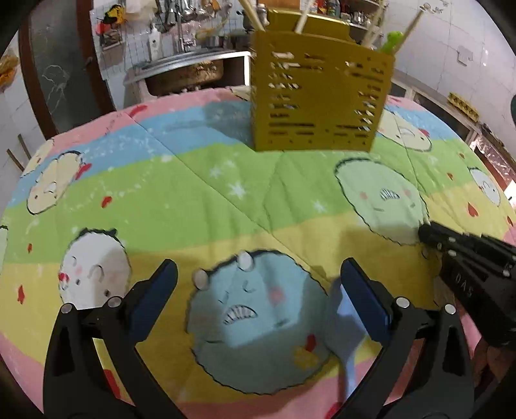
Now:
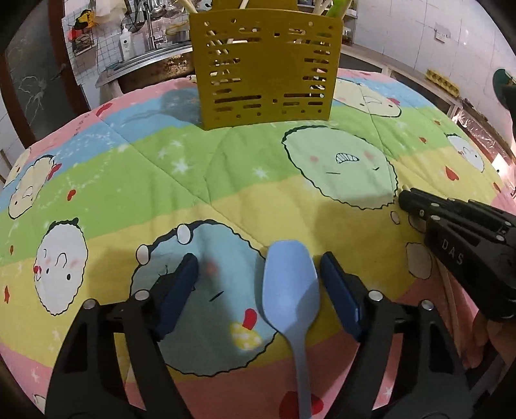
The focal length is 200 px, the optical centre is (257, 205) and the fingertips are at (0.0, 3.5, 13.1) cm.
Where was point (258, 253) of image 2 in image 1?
[318, 284]
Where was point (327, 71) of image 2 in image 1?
[376, 106]
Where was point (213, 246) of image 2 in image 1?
[279, 275]
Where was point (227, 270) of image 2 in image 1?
[291, 299]
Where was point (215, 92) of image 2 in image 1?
[271, 115]
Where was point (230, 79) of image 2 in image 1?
[288, 105]
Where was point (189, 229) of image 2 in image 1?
[251, 257]
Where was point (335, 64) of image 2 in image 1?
[383, 100]
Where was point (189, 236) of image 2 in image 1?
[251, 264]
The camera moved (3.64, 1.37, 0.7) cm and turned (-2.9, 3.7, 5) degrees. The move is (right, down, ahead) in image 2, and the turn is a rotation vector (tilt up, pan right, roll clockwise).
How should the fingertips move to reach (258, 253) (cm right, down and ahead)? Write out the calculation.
In image 1: (318, 284)
Lens distortion: too large to triangulate
Depth by eye ≈ 11.9 cm
Right of the camera = (x − centre x) × depth ÷ focal length = (258 − 257) × 11.9 ÷ 200 = 0.1 cm
Down from the camera = (y − centre y) × depth ÷ focal length = (253 − 205) × 11.9 ÷ 200 = 2.9 cm
From the fingertips = (right, down, depth) − fingertips = (0.1, 2.9, 11.9) − (0.0, 3.5, 13.1) = (0.1, -0.6, -1.2) cm
Is that point where the fingertips would close? yes
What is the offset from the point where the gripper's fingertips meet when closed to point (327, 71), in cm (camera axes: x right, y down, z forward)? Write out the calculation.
In image 1: (376, 106)
Lens distortion: too large to triangulate
Depth by eye ≈ 17.1 cm
Right of the camera ≈ 7.6 cm
Down from the camera ≈ -14.5 cm
From the fingertips = (right, down, depth) − fingertips = (7.6, -14.5, 17.1) − (0.0, 3.5, 13.1) = (7.6, -18.0, 4.0) cm
Is that point where the fingertips would close? no
